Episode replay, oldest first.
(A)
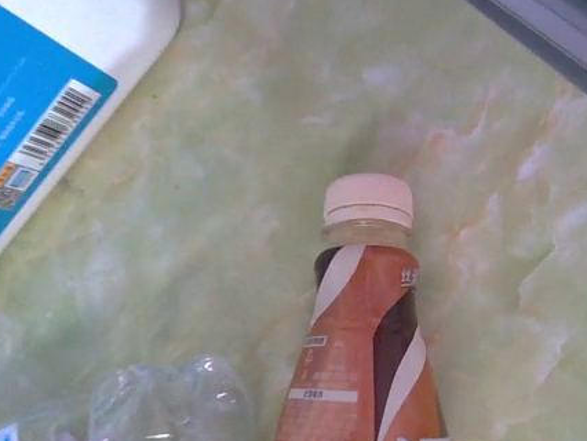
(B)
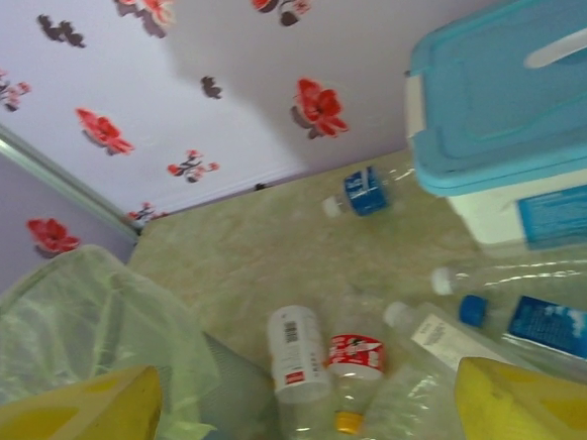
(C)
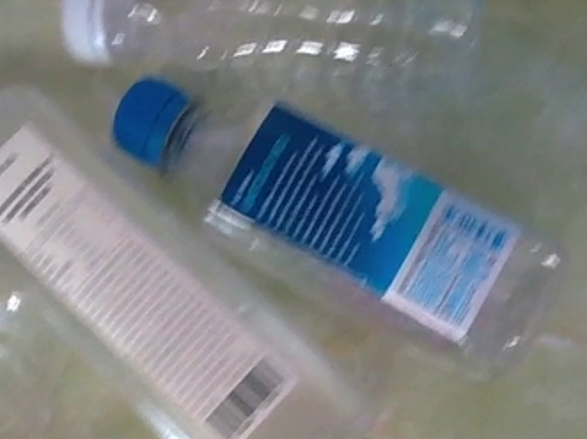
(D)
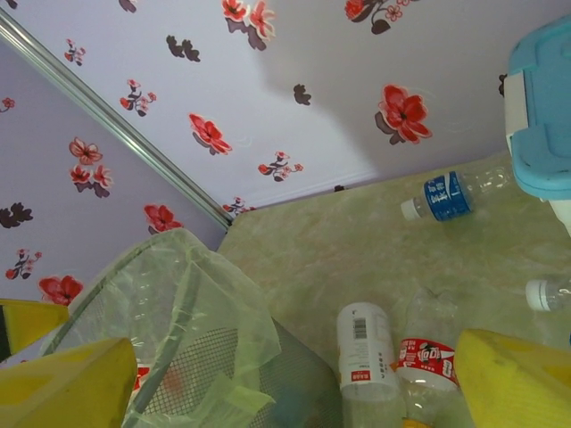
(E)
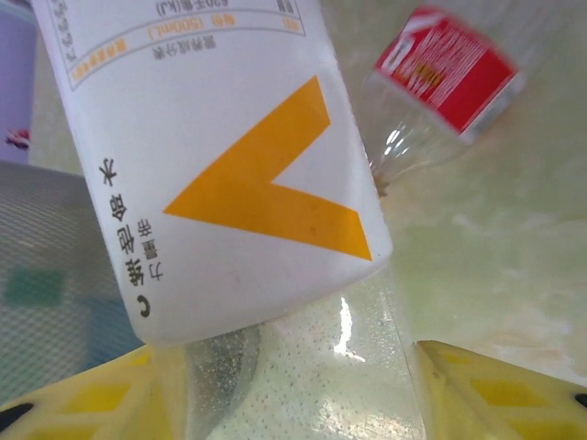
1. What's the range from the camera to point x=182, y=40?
Somewhere near 2.4 in.
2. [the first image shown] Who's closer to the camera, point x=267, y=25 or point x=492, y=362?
I'd say point x=492, y=362.
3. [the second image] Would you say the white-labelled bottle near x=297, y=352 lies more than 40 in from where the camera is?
no
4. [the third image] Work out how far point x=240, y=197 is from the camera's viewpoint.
I'd estimate 8.9 in.
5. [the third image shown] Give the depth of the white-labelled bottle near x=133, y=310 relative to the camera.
It's 8.6 in away.
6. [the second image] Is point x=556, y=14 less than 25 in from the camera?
yes
